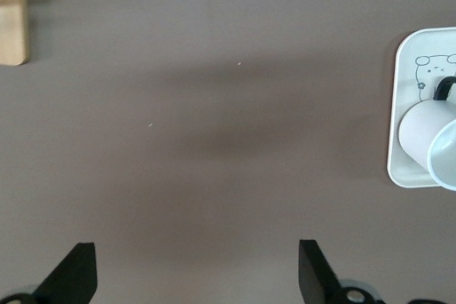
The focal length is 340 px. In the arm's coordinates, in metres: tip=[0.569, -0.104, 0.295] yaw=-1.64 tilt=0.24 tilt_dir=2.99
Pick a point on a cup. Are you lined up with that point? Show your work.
Cup: pixel (453, 151)
Spot straight below the gripper: (217, 90)
Offset right in the image: about 0.323 m
Offset up in the image: about -0.087 m
Image right, in the arm's axes = (cos(yaw), sin(yaw)) = (cos(-1.64), sin(-1.64)) = (-0.069, -0.998)
Image up, in the arm's axes = (-sin(yaw), cos(yaw)) = (0.998, -0.069)
Move = offset right * image right + offset up * image up = 0.323 * (-0.069, -0.998) + (-0.087) * (0.998, -0.069) = (-0.109, -0.316) m
New position = tip + move = (0.569, -0.104) + (-0.109, -0.316) = (0.460, -0.420) m
Length of the move = sqrt((-0.109)^2 + (-0.316)^2) = 0.334 m
Lined up (within 0.02 m)? 0.334 >= 0.02, so no
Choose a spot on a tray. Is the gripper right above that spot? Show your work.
Tray: pixel (404, 79)
Spot straight below the gripper: (217, 90)
Offset right in the image: about 0.245 m
Offset up in the image: about 0.012 m
Image right, in the arm's axes = (cos(yaw), sin(yaw)) = (cos(-1.64), sin(-1.64)) = (-0.069, -0.998)
Image up, in the arm's axes = (-sin(yaw), cos(yaw)) = (0.998, -0.069)
Move = offset right * image right + offset up * image up = 0.245 * (-0.069, -0.998) + 0.012 * (0.998, -0.069) = (-0.005, -0.245) m
New position = tip + move = (0.569, -0.104) + (-0.005, -0.245) = (0.564, -0.349) m
Length of the move = sqrt((-0.005)^2 + (-0.245)^2) = 0.245 m
Lined up (within 0.02 m)? 0.245 >= 0.02, so no
